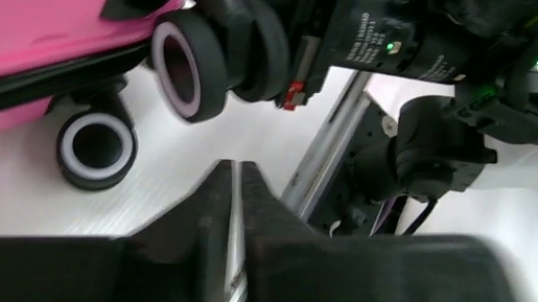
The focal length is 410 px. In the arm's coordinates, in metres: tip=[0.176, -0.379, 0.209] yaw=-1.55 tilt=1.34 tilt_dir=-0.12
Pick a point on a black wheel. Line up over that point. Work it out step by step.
Black wheel: pixel (96, 147)
Spot straight below the gripper: (105, 237)
Offset right in the image ≈ -0.021 m
Offset up in the image ≈ 0.061 m
Image right, in the arm's axes = (cos(yaw), sin(yaw)) = (cos(-1.55), sin(-1.55)) = (0.021, -1.000)
Image up, in the arm's axes = (-sin(yaw), cos(yaw)) = (1.000, 0.021)
Move = offset right * image right + offset up * image up = -0.021 * (0.021, -1.000) + 0.061 * (1.000, 0.021) = (0.061, 0.022) m
New position = tip + move = (0.176, -0.379) + (0.061, 0.022) = (0.237, -0.357) m
Distance to move = sqrt(0.061^2 + 0.022^2) = 0.065 m
Lined up to begin with (within 0.02 m)? 0.065 >= 0.02, so no
